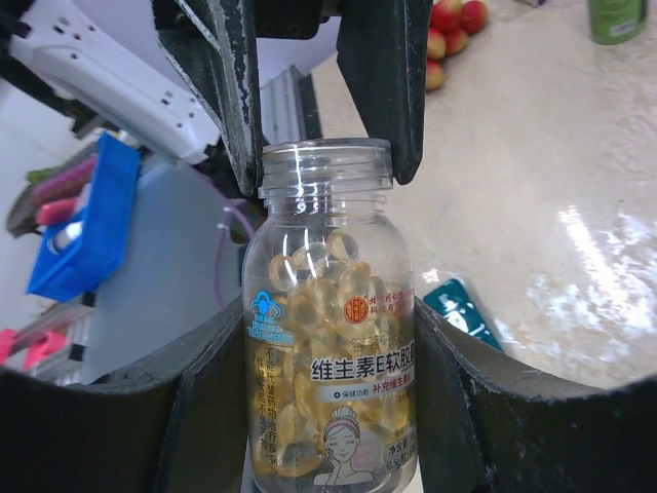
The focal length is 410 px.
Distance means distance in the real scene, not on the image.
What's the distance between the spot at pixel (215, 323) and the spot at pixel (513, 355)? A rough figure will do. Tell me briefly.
0.31 meters
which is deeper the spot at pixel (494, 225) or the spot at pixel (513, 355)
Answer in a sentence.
It would be the spot at pixel (494, 225).
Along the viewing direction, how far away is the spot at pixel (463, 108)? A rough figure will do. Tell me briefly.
Looks like 0.49 meters.
